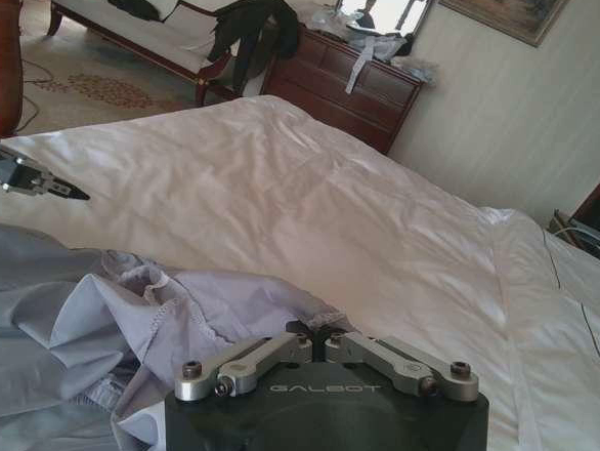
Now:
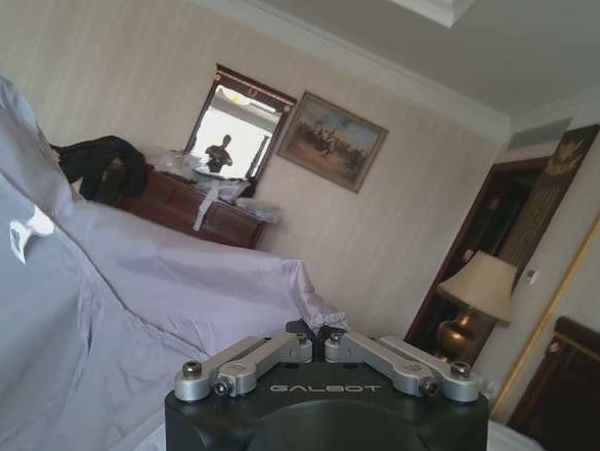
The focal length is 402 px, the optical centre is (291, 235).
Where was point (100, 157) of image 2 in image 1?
[255, 16]
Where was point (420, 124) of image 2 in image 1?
out of view
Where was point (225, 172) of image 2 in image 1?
[381, 27]
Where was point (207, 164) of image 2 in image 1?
[361, 18]
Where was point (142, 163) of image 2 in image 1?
[295, 21]
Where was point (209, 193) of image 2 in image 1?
[363, 51]
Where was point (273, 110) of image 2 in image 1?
out of view
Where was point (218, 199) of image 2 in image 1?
[372, 58]
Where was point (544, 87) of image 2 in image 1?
out of view
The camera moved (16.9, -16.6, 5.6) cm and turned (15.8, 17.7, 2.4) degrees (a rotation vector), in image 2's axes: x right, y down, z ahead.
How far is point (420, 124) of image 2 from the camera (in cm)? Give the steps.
Same point in image 1: out of view, so can't triangulate
Estimated depth ≈ 351.5 cm
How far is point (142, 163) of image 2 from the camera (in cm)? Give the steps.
Same point in image 1: (295, 21)
Lens distortion: small
Corrected for the turn = (295, 21) rotated by (-15.8, -17.7, -2.4) degrees = (166, 145)
Parallax in x = 166 − 142 = 24 px
Pixels from centre = 166 − 291 = -125 px
Depth = (focal length × move right − pixels from centre × move ahead) / parallax = (402 × 16.9 − (-125) × 5.6) / 24 = (6793.8 − (-700)) / 24 = 7493.8 / 24 = 312.2 cm
